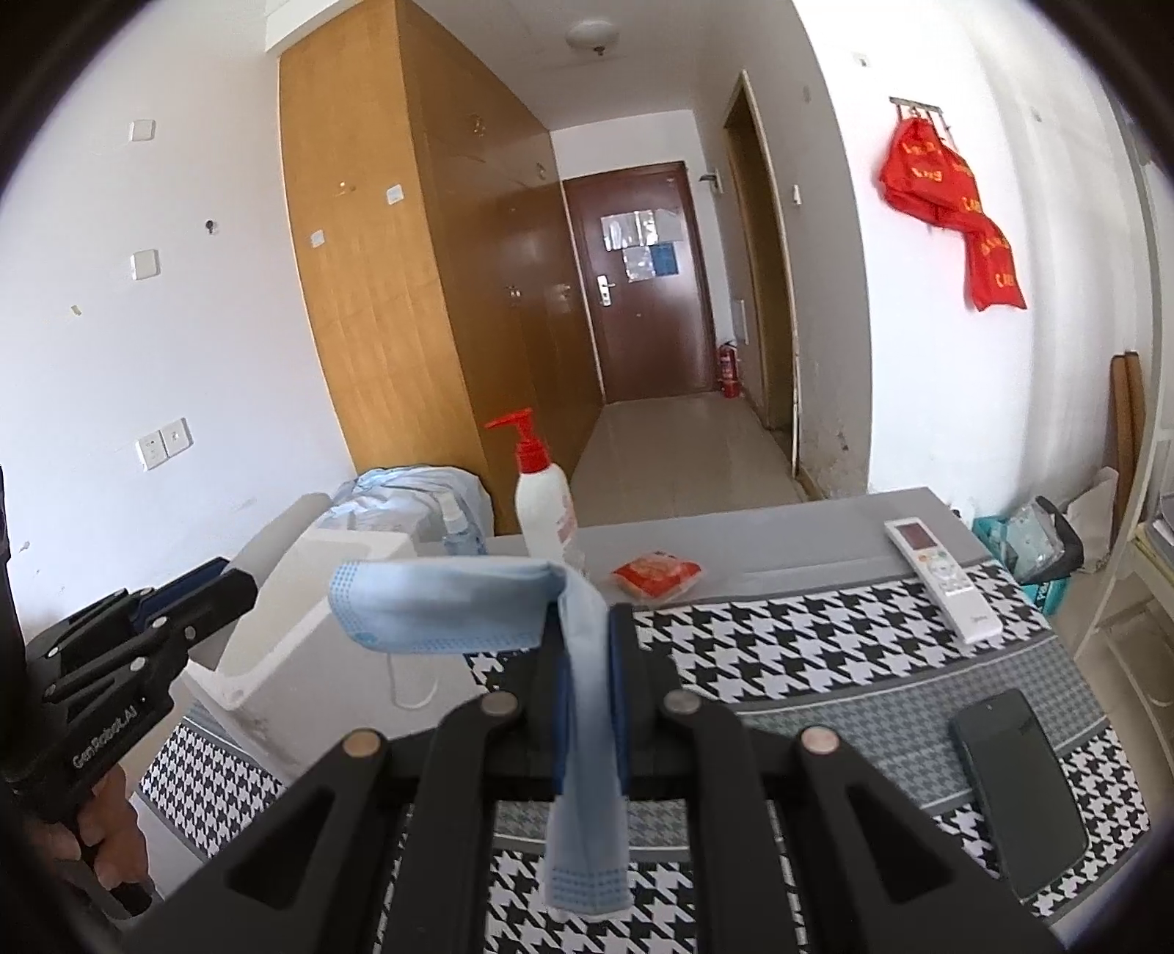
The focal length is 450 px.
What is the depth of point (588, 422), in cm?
322.2
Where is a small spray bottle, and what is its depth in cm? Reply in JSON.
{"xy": [456, 525], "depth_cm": 44.2}
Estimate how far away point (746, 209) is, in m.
2.090
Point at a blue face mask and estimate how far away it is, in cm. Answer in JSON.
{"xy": [448, 602], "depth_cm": 11.7}
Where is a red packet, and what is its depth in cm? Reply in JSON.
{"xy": [657, 573], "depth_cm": 42.4}
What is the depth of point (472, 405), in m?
1.458
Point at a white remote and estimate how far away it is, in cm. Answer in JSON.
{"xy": [940, 580], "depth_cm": 31.6}
